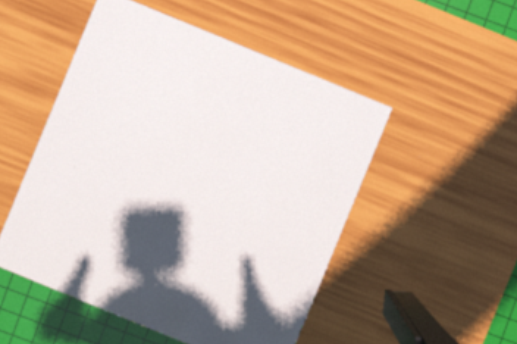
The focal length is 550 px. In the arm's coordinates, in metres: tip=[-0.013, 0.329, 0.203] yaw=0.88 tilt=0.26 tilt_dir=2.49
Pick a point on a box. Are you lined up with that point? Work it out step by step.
Box: at (190, 184)
Where the gripper would land: (190, 177)
Offset right in the image ≈ 0.000 m
Offset up in the image ≈ -0.004 m
Image right, in the arm's axes = (cos(yaw), sin(yaw)) = (cos(0.88), sin(0.88)) = (0.637, 0.771)
Image up, in the arm's axes = (-sin(yaw), cos(yaw)) = (-0.771, 0.637)
Move = offset right × image right + offset up × image up = 0.000 × (0.637, 0.771) + (-0.004) × (-0.771, 0.637) = (0.003, -0.003) m
Target = tip + move = (-0.013, 0.329) + (0.003, -0.003) = (-0.010, 0.326) m
Distance to move = √(0.003² + (-0.003)²) = 0.004 m
Lined up (within 0.02 m)? 0.004 < 0.02, so yes
